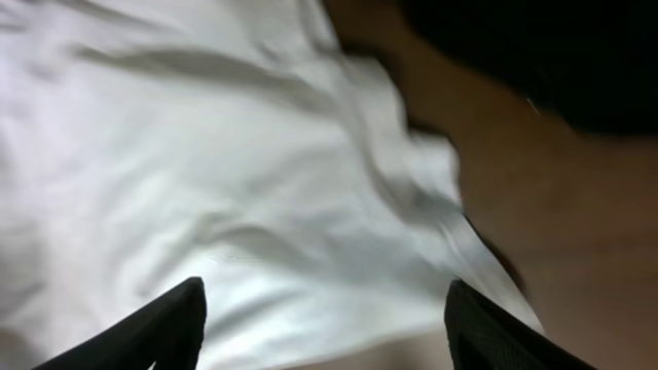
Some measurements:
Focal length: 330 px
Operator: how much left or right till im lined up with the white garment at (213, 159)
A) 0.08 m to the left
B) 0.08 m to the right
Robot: A
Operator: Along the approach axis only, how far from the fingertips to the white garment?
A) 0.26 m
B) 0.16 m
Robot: B
